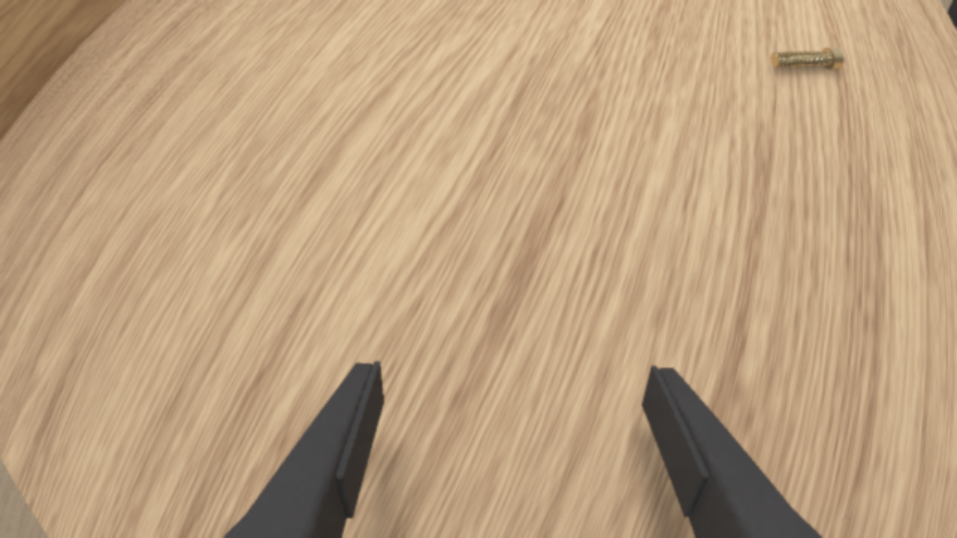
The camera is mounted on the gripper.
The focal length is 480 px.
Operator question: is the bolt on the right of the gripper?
yes
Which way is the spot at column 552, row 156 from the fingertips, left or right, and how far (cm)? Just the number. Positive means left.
-1.9
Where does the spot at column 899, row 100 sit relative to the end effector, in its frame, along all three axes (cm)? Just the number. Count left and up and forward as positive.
-21.8, 9.0, 10.6
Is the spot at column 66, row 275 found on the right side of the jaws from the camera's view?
no
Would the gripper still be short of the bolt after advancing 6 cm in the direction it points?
yes
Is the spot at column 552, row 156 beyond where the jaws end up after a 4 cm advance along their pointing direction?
yes
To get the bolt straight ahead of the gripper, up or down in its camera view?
up
